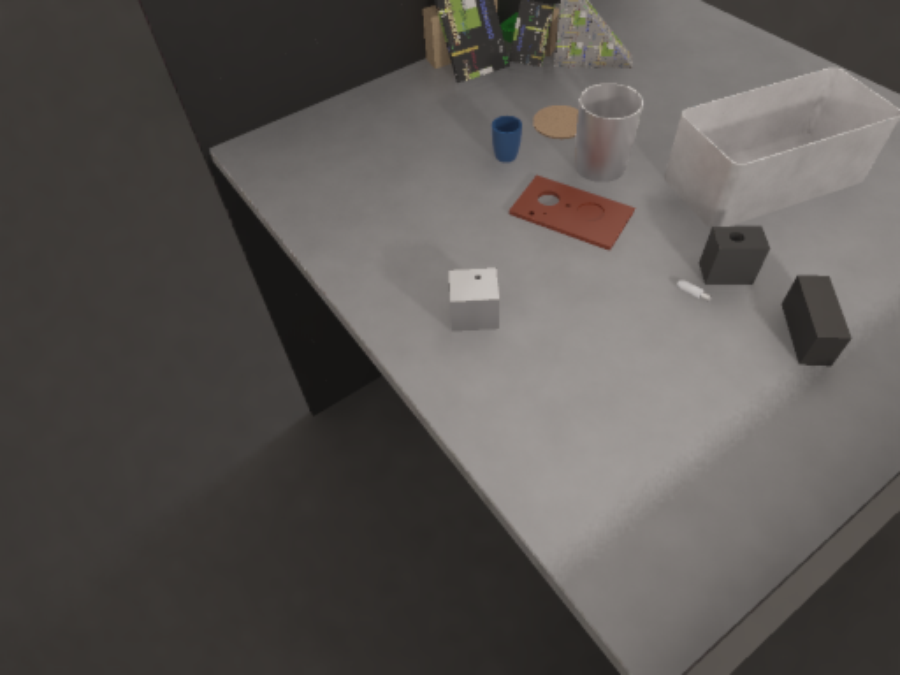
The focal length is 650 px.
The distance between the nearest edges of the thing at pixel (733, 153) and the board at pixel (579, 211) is 8.2cm.
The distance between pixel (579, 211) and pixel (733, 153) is 30.2cm.
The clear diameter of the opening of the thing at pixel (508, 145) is 4.2cm.
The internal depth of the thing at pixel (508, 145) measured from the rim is 5.7cm.
